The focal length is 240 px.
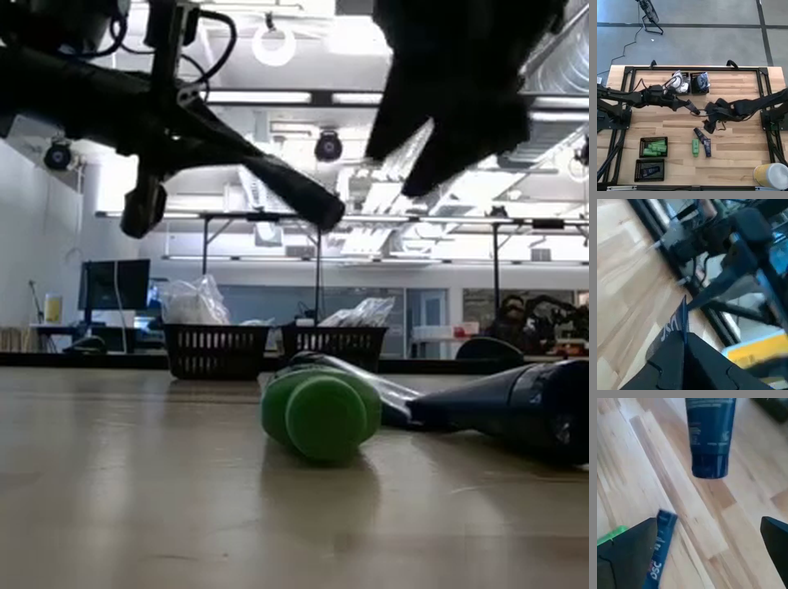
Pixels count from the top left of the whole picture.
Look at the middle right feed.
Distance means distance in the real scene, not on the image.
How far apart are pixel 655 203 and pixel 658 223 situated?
0.105m

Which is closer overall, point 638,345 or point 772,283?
point 772,283

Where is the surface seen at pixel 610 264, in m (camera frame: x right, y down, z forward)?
(-0.138, -0.050, 0.393)

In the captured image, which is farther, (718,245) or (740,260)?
(718,245)

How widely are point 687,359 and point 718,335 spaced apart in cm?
61.2

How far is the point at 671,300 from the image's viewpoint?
1.748 feet

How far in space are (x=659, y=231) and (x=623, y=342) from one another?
34.8 centimetres

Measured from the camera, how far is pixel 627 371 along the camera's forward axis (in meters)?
0.320

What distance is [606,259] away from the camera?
389mm

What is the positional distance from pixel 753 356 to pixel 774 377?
0.374 metres

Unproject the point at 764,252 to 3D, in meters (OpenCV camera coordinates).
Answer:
(0.066, -0.039, 0.236)

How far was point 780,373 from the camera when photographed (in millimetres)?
220

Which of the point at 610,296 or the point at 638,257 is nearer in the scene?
the point at 610,296

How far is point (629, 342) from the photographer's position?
351mm

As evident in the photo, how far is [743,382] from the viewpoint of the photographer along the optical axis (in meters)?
0.063

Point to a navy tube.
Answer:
[675, 320]

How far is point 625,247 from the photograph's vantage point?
458 mm

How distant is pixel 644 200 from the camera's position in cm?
61.2
